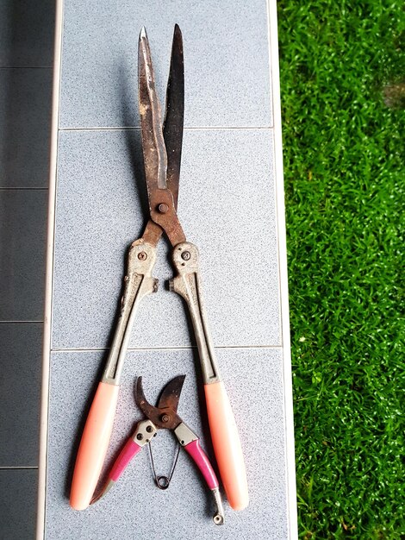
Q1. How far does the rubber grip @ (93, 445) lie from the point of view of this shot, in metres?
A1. The range from the camera to the rubber grip @ (93, 445) is 1.095 metres.

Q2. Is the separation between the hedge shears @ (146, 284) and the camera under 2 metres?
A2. yes

